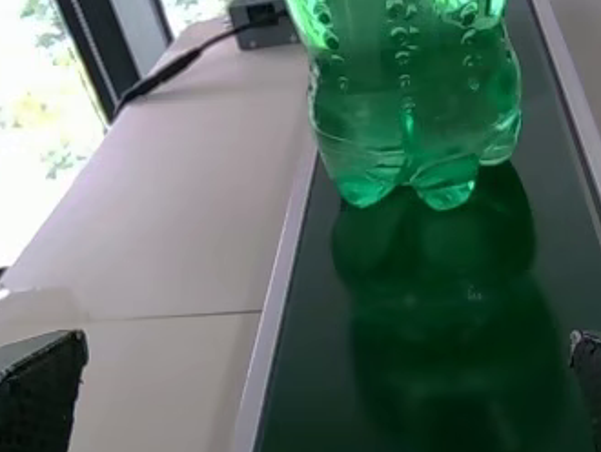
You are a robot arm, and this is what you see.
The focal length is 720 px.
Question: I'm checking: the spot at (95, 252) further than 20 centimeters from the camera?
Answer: yes

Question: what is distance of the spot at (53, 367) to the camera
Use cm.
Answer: Roughly 8.4 centimeters from the viewpoint.

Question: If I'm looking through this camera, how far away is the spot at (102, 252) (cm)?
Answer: 39.2 centimeters, roughly.

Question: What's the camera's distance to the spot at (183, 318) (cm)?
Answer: It's about 32.3 centimeters away.

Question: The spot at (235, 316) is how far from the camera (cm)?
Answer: About 31.6 centimeters from the camera.

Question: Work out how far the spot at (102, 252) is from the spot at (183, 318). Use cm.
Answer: Approximately 9.3 centimeters.

